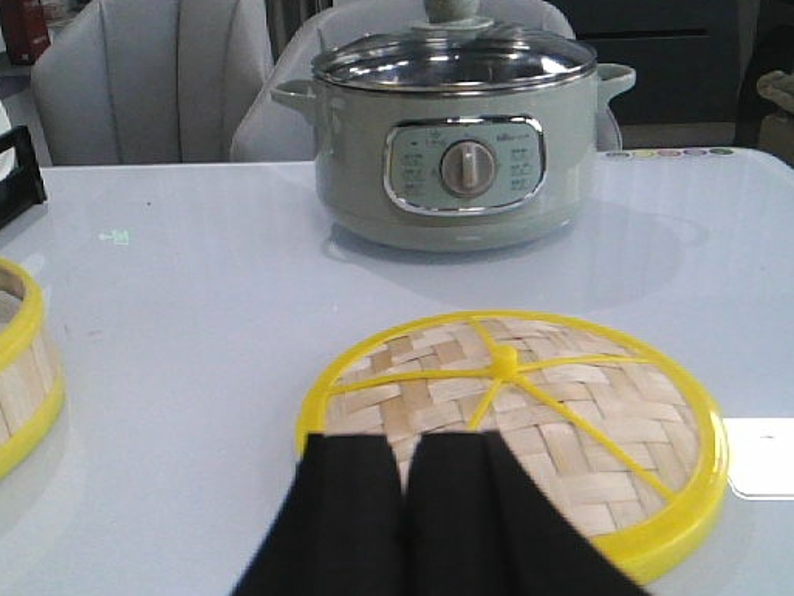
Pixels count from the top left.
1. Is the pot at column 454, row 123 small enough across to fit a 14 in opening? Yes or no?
yes
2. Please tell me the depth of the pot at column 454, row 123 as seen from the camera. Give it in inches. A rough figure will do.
approx. 22 in
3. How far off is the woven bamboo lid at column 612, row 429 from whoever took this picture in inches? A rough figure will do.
approx. 14 in
